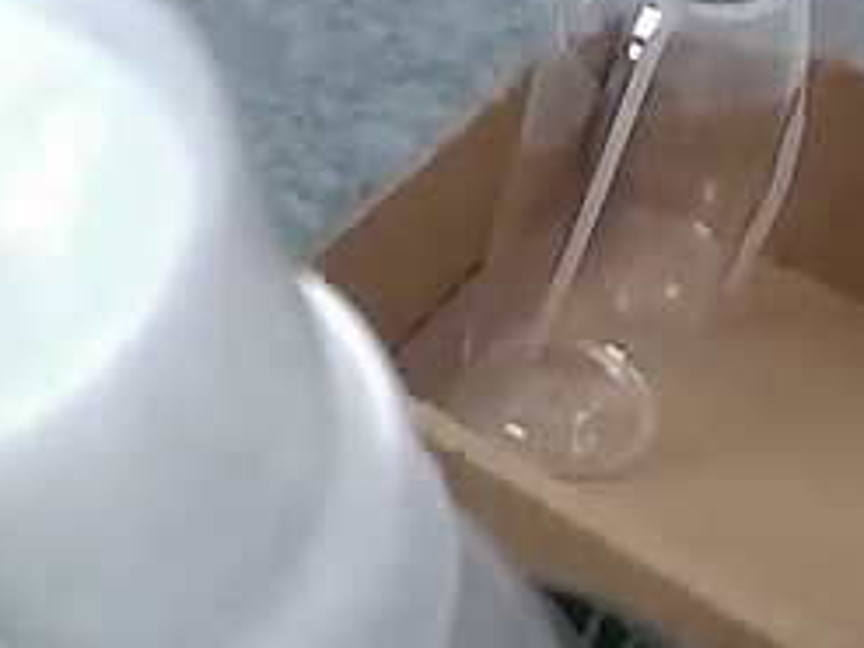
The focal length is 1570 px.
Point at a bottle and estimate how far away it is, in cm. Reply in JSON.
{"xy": [662, 124], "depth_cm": 26.1}
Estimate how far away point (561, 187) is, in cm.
28.1
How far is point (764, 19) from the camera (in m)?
0.25
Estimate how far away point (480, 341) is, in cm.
31.2
